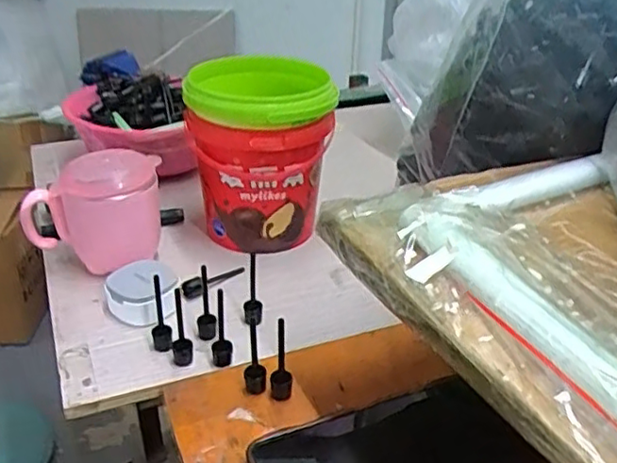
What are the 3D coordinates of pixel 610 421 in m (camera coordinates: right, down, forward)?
(0.109, 0.069, 0.230)

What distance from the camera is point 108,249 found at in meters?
0.57

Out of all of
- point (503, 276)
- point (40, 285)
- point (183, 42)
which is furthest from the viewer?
point (40, 285)

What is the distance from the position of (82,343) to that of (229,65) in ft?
0.93

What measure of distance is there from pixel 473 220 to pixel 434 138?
18.9 centimetres

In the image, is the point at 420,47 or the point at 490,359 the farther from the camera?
the point at 420,47

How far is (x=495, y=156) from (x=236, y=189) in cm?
21.9

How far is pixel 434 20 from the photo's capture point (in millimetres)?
741

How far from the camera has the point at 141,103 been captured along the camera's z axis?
71.5 centimetres

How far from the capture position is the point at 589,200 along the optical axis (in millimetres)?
400

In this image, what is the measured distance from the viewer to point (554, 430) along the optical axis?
0.24 metres

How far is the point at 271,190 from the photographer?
0.56 metres

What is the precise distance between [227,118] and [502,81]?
0.22 m

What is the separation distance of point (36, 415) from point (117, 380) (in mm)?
1008

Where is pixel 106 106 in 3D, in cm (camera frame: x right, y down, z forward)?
(-22.9, -14.2, 72.3)

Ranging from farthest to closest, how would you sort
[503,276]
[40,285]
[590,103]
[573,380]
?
[40,285] → [590,103] → [503,276] → [573,380]

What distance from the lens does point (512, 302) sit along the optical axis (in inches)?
11.29

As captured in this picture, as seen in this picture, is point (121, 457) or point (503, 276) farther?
point (121, 457)

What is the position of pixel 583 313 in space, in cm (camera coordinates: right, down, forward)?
(12.5, 3.7, 28.9)

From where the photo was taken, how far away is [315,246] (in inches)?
23.96

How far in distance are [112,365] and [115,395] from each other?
0.117ft

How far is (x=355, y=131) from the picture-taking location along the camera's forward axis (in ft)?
2.92

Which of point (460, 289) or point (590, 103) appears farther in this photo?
point (590, 103)
